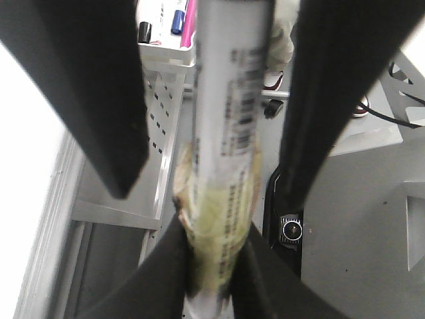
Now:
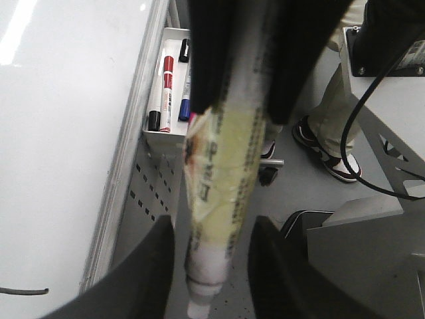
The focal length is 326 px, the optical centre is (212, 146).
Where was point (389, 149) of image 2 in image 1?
[395, 71]
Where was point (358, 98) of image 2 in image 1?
hidden
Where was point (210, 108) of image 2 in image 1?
moved
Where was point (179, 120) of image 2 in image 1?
[172, 33]
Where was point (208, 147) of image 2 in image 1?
moved
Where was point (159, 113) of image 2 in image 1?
[150, 24]
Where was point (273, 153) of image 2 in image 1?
[280, 86]
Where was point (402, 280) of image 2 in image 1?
[392, 206]
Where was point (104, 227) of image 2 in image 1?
hidden
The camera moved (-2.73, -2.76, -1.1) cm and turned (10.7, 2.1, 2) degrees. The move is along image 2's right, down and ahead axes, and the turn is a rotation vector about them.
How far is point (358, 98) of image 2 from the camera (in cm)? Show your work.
Same point in image 1: hidden, so can't triangulate
Estimated depth ≈ 41.3 cm
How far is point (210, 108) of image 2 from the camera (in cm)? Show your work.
Same point in image 1: it moved, so can't triangulate
Estimated depth ≈ 8.6 cm
